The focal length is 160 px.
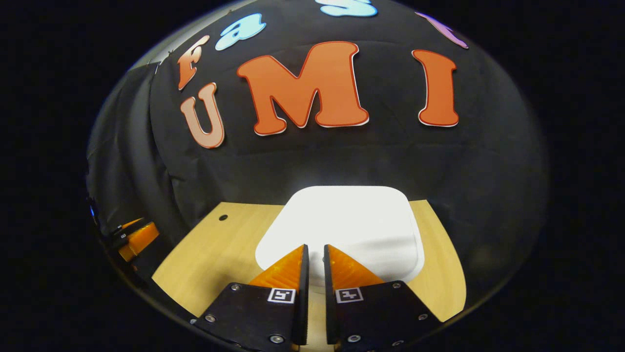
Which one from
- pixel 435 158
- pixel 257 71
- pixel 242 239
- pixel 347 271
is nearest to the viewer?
pixel 347 271

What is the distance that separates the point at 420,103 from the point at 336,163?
33.6 centimetres

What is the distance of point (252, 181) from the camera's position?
610mm

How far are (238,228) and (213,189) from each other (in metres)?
0.29

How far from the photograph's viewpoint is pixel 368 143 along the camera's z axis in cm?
42.0

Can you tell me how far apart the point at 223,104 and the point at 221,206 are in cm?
60.3

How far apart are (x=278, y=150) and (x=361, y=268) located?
0.46 metres

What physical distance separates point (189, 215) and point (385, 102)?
969 millimetres

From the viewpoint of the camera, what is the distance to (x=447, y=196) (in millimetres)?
470

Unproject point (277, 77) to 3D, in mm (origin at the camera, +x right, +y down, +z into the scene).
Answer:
(-97, -312, 330)

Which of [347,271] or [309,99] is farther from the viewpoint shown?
[309,99]

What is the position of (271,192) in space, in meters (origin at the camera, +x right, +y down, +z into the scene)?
(-0.174, 0.058, 0.631)

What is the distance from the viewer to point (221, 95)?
383 millimetres

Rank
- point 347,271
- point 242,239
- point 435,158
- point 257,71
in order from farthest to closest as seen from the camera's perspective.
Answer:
point 242,239 → point 435,158 → point 257,71 → point 347,271

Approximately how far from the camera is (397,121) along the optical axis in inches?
14.16

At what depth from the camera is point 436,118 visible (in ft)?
1.02

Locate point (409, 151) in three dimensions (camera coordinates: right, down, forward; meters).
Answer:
(0.294, -0.099, 0.408)

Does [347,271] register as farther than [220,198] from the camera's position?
No

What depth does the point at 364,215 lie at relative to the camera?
0.682 feet

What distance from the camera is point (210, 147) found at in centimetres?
53.5

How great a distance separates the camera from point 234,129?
46.6 cm

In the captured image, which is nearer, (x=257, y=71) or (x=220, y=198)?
(x=257, y=71)

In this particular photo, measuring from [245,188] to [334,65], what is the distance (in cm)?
62.3
